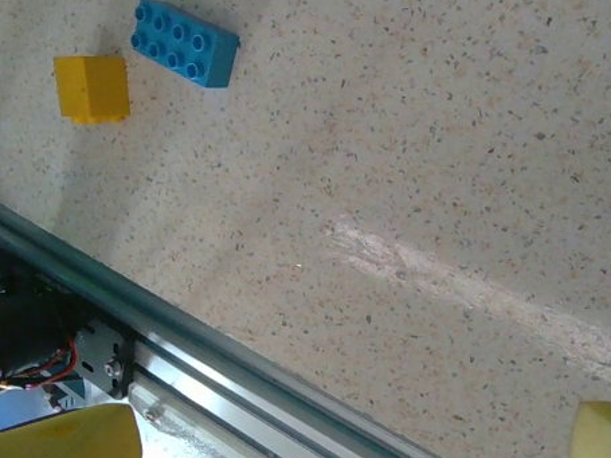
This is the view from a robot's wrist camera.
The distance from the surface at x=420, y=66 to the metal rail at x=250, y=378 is 9.6 inches.
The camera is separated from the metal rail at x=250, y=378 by 14.9 inches.
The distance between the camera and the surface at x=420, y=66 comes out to 9.9 inches.
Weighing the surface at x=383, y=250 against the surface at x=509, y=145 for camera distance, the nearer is the surface at x=509, y=145.
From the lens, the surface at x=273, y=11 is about 11.5 inches away.
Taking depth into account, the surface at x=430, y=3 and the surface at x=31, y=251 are 16.5 inches apart.
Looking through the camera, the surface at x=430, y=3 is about 9.6 inches away.
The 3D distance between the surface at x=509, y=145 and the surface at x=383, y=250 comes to 3.5 inches.
